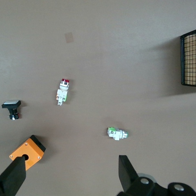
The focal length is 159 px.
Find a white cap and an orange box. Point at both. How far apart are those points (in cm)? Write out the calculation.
White cap: pixel (12, 108), depth ~ 49.5 cm
Orange box: pixel (27, 152), depth ~ 48.7 cm
Offset in the image plane ~ 14.6 cm
Depth offset = 49.5 - 48.7 = 0.8 cm
Straight-line distance = sqrt(offset in the image plane**2 + depth offset**2) = sqrt(14.6**2 + 0.8**2) = 14.6 cm
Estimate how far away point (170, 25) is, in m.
0.487
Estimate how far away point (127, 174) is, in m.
0.118
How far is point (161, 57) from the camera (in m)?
0.504
